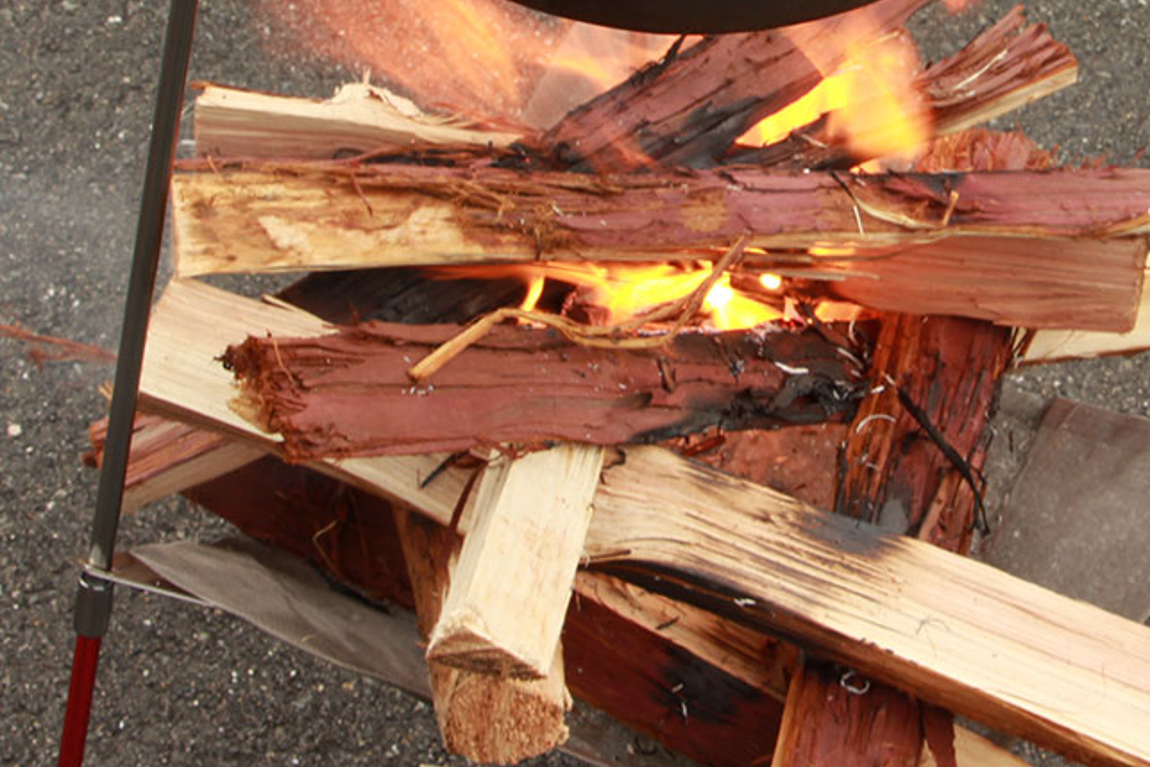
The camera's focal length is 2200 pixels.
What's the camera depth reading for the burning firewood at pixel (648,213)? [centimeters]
~80.3 cm
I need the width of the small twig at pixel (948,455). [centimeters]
~0.5 cm
